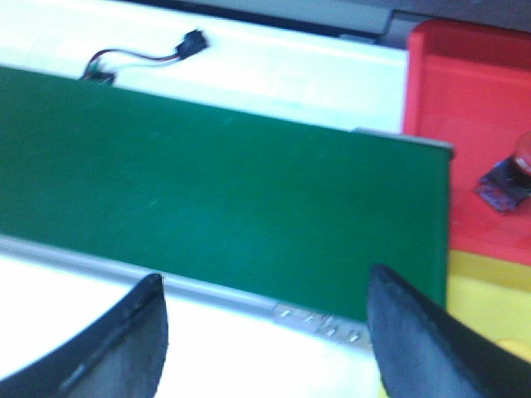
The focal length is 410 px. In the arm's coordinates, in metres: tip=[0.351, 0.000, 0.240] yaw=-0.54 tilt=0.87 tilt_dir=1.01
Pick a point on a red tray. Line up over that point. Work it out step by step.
Red tray: at (469, 75)
Going straight down, the gripper lands at: (268, 375)
Gap right in the picture: about 0.221 m
Gap up in the picture: about 0.290 m
Picture right, in the arm's axes = (cos(yaw), sin(yaw)) = (cos(-0.54), sin(-0.54)) = (0.858, -0.514)
Picture up, in the arm's axes = (-sin(yaw), cos(yaw)) = (0.514, 0.858)
Move = gap right * picture right + gap up * picture up = 0.221 * (0.858, -0.514) + 0.290 * (0.514, 0.858) = (0.339, 0.135) m
New position = tip + move = (0.351, 0.000) + (0.339, 0.135) = (0.690, 0.135) m
Distance to move = sqrt(0.339^2 + 0.135^2) = 0.365 m
Lined up already (within 0.02 m)? 0.365 >= 0.02, so no
